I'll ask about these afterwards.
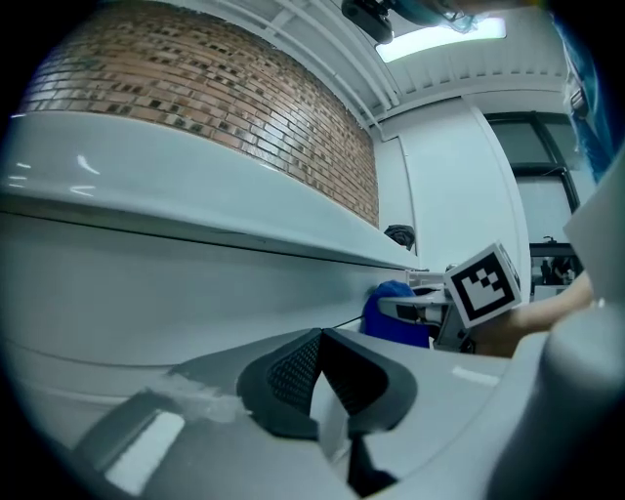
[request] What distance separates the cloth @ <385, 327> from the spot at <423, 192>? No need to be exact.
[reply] 150cm
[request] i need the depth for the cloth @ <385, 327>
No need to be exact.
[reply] 22cm
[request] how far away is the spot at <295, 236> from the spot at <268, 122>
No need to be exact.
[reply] 87cm
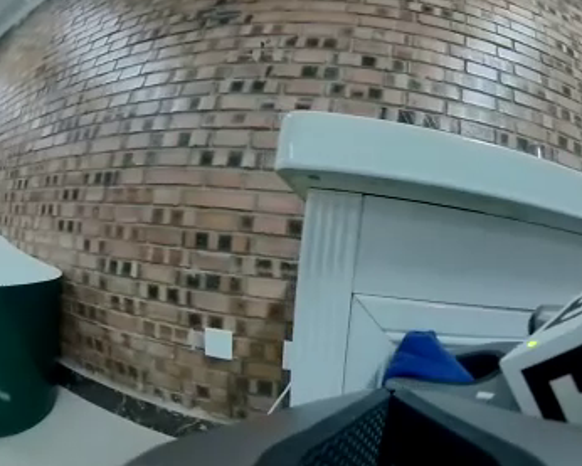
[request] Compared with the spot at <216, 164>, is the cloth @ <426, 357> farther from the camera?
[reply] No
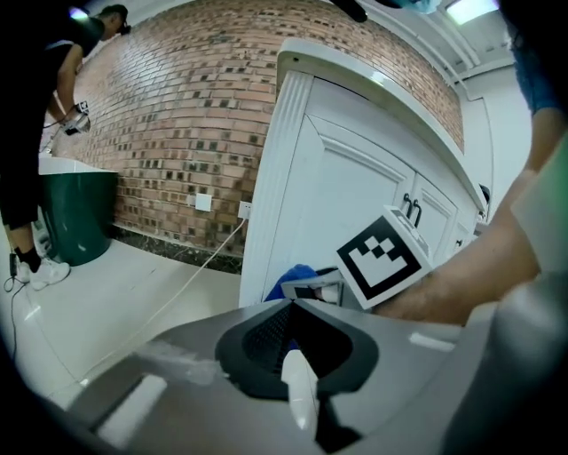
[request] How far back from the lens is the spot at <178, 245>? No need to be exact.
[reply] 68cm
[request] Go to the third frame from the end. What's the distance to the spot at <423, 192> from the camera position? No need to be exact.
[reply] 118cm
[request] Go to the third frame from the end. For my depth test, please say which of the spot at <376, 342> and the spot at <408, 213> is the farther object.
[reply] The spot at <408, 213>
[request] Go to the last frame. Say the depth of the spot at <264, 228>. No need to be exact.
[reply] 23cm
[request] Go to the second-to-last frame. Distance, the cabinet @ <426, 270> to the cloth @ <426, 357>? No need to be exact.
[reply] 8cm
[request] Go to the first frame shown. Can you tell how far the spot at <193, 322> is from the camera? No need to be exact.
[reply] 8cm
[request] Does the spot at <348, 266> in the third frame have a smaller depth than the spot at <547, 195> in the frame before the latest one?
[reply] Yes
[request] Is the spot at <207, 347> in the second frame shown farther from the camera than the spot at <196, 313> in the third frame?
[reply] Yes
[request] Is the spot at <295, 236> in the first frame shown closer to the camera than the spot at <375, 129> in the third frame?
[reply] Yes
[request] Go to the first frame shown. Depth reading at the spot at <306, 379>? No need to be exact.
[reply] 8cm
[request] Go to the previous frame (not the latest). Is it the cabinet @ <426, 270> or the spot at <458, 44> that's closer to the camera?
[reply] The cabinet @ <426, 270>
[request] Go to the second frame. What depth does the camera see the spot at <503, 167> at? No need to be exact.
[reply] 15cm
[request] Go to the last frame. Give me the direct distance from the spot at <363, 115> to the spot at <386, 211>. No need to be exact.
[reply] 24cm
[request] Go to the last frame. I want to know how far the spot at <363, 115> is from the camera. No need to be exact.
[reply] 19cm
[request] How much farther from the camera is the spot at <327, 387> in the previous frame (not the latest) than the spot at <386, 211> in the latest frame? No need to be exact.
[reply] 13cm
